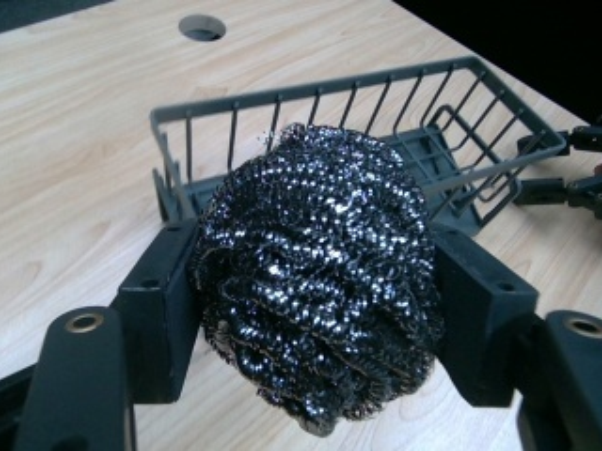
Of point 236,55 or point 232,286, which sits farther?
point 236,55

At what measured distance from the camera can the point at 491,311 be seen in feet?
0.24

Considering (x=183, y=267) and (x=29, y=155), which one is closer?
(x=183, y=267)

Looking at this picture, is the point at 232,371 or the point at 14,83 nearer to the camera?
the point at 232,371

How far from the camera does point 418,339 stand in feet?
0.25

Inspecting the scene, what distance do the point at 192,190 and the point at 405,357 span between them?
8.10 inches

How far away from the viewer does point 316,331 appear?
0.226ft

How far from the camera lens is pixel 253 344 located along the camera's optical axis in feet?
0.24

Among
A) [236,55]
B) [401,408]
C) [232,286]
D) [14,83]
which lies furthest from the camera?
[236,55]

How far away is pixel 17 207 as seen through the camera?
0.27m

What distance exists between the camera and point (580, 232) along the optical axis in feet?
1.23

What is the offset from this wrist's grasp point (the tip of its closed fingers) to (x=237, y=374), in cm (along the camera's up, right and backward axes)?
(-8.2, -3.8, -12.7)

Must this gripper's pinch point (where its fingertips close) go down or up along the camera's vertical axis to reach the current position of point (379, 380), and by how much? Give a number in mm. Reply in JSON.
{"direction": "down", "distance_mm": 21}

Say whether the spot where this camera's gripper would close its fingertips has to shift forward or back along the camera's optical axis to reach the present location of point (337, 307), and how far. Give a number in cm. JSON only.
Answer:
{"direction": "back", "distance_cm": 4.3}

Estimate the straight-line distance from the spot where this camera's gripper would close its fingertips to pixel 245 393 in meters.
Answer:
0.16

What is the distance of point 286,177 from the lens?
0.08m

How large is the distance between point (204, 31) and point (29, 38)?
174 mm

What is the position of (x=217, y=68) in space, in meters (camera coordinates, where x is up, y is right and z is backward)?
(0.153, -0.082, -0.391)

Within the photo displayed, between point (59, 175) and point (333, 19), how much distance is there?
0.36 m

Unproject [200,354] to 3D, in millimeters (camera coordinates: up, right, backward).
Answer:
(-78, -61, -243)

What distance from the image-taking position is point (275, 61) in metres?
0.42

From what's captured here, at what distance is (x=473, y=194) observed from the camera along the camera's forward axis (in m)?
0.30

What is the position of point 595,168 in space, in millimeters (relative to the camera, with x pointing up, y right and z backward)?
(52, 266, -391)

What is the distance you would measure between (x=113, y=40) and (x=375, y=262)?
41.1cm

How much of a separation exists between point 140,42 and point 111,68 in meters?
0.05

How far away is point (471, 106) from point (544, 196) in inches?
5.57

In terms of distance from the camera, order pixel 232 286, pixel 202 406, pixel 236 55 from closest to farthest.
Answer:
pixel 232 286 → pixel 202 406 → pixel 236 55
